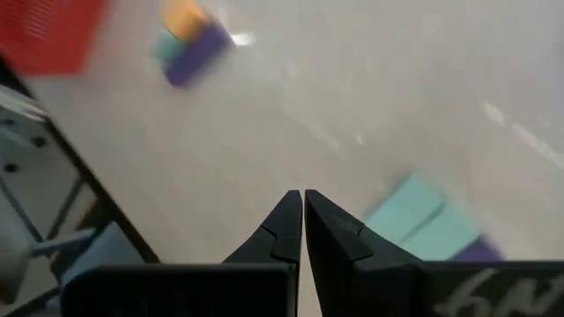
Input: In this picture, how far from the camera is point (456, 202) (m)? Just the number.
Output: 0.216
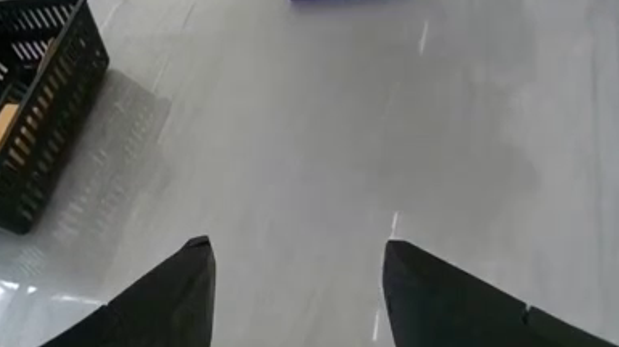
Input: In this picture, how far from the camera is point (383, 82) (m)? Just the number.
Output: 0.277
